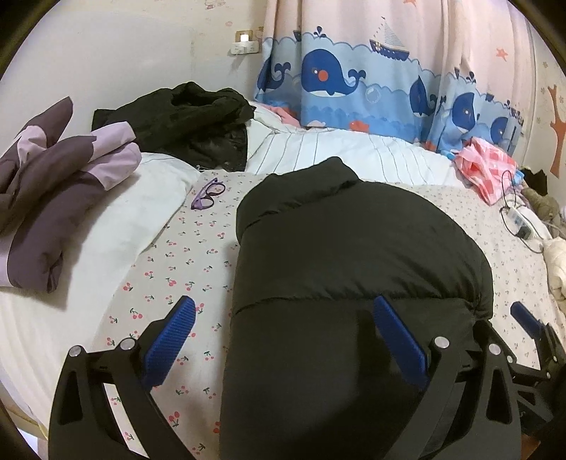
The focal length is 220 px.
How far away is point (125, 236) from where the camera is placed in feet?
0.901

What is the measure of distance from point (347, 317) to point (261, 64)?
1.053 meters

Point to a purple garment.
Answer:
[52, 184]

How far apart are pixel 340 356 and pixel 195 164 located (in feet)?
2.019

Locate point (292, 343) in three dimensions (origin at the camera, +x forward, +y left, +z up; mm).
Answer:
(115, -6, -61)

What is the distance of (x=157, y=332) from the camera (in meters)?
0.076

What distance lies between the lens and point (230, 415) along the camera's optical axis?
92 millimetres

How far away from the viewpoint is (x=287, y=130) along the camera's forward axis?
824 mm

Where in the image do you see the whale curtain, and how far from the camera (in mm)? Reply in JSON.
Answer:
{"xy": [353, 81], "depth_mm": 758}

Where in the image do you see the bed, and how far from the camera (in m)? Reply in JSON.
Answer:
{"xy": [166, 269], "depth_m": 0.307}

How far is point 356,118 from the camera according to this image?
33.59 inches

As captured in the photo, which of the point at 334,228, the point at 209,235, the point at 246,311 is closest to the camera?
the point at 246,311

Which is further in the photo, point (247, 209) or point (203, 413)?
point (247, 209)

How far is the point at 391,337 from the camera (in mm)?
87

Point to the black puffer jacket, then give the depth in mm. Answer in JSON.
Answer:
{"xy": [353, 269], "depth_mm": 146}

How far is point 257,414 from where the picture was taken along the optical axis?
0.278ft

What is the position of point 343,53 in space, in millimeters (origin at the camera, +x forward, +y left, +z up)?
(679, -265, 806)

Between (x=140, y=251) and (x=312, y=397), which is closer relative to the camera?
(x=312, y=397)

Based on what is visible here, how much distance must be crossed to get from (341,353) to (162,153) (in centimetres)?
62.3

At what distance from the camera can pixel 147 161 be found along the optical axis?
1.371ft

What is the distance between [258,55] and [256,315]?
117.9cm
